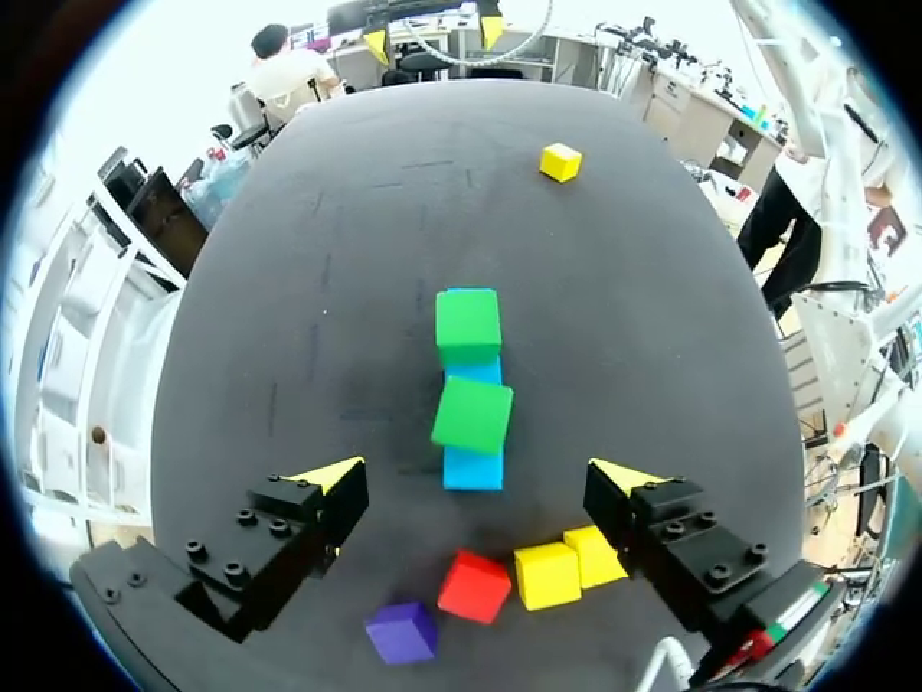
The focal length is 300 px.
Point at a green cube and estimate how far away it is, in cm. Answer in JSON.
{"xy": [471, 417], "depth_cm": 12.8}
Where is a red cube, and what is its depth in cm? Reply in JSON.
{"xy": [479, 584], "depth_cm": 12.3}
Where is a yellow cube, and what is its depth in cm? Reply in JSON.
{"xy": [545, 568], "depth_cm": 12.6}
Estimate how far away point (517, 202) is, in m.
0.264
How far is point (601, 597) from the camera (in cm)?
13.8
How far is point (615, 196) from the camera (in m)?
0.275
